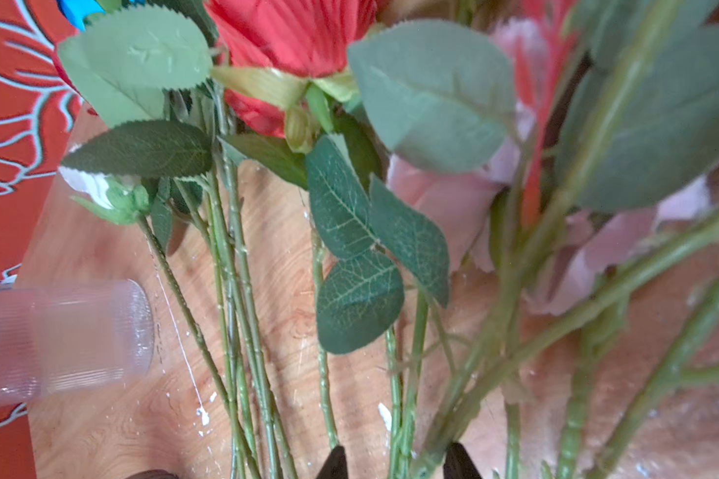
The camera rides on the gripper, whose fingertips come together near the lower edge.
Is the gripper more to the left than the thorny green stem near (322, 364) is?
no
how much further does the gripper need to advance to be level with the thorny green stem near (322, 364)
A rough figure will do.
7 cm
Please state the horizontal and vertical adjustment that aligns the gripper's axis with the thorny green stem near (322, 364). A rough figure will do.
left by 4 cm and down by 3 cm
